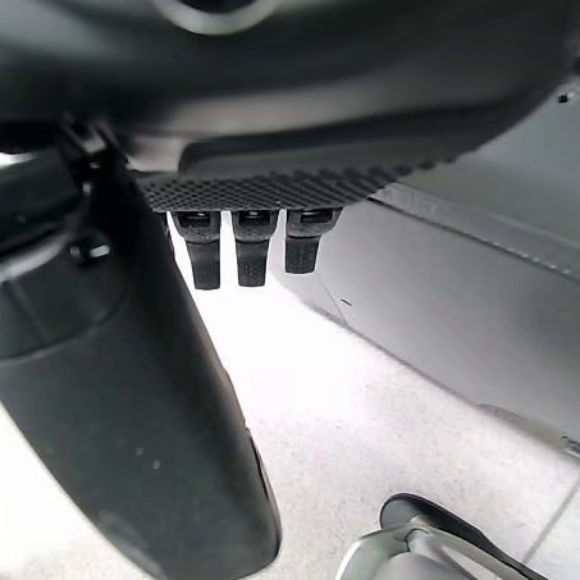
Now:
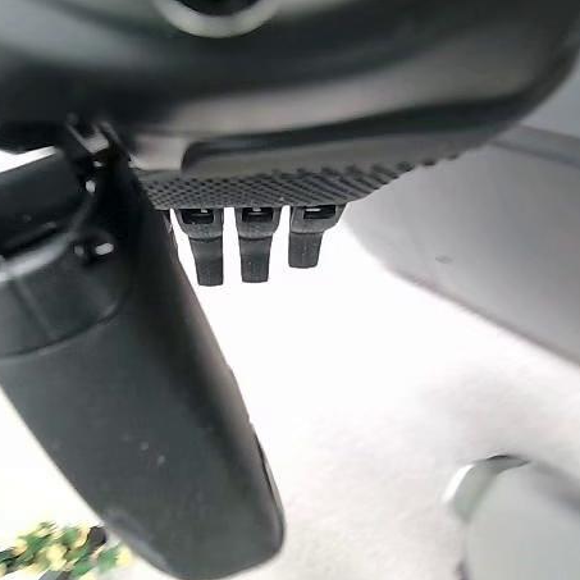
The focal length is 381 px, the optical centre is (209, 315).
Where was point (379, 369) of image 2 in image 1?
[290, 403]
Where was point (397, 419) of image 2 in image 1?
[305, 455]
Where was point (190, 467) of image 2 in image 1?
on the gripper
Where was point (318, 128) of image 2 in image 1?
on the gripper
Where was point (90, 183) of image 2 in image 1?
on the gripper
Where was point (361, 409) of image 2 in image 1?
[272, 444]
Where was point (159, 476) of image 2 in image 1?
on the gripper
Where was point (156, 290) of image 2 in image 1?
on the gripper
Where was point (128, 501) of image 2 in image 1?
on the gripper
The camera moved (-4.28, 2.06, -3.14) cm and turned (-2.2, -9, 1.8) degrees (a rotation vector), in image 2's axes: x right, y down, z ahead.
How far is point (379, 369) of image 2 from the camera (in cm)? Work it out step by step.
Match in image 1: (290, 403)
Lens distortion: small
Without the rotation = (290, 403) rotated by (2.2, 9, -1.8) degrees = (357, 388)
Shift in x = 357 - 379 = -22 px
Pixels from centre = 357 - 209 = 148 px
Depth = (focal length * move right - pixels from centre * move ahead) / shift = (381 * (-4.28) - 148 * (-3.14)) / (-22) = (-1630.68 - (-464.72)) / (-22) = -1165.96 / (-22) = 53.0 cm
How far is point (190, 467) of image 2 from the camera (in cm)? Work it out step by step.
Match in image 1: it moves with the camera, so can't triangulate
Depth by eye ≈ 7.5 cm
